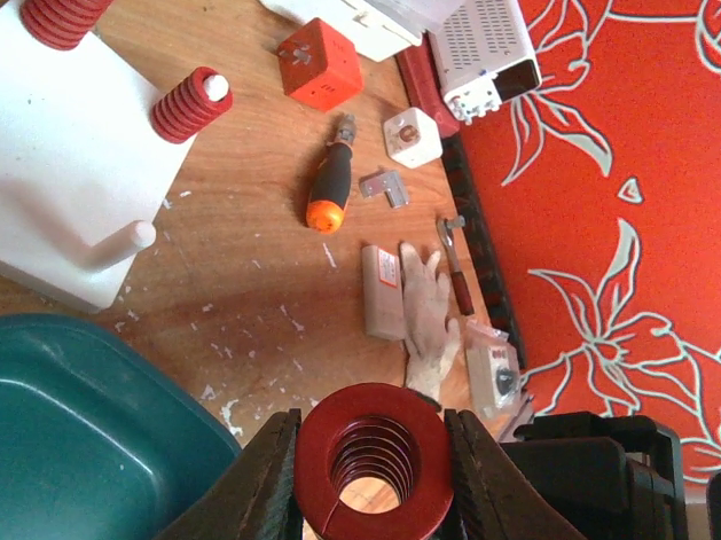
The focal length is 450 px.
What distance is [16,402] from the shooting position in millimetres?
215

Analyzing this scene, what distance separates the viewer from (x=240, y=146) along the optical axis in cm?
38.7

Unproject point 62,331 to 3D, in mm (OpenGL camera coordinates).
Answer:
(-122, -25, -184)

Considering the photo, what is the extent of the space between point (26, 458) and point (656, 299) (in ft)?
2.591

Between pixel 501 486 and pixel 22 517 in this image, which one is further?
pixel 22 517

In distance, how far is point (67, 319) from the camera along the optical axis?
0.183 m

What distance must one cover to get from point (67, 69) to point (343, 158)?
0.810 feet

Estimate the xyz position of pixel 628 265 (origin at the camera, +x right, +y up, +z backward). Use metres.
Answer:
(0.434, 0.007, -0.708)

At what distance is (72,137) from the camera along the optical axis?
10.18 inches

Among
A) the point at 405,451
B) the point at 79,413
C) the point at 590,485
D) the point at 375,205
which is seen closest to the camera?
the point at 405,451

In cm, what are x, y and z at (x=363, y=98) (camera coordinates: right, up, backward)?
(0.5, 22.9, -59.7)

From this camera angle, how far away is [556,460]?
128 mm

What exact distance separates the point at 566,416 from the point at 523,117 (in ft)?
2.333

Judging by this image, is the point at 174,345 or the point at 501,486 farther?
the point at 174,345

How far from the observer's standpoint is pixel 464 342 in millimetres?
636

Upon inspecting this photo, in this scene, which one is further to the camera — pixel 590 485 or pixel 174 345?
pixel 174 345

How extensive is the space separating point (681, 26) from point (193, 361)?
2.592ft

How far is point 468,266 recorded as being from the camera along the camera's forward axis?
74.0cm

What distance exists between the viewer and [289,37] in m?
0.454

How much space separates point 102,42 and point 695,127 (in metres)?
0.749

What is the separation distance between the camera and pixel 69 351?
201mm

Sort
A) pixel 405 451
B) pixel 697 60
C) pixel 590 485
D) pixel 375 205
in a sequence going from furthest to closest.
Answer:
pixel 697 60 > pixel 375 205 > pixel 590 485 > pixel 405 451

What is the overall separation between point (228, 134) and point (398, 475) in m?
0.345
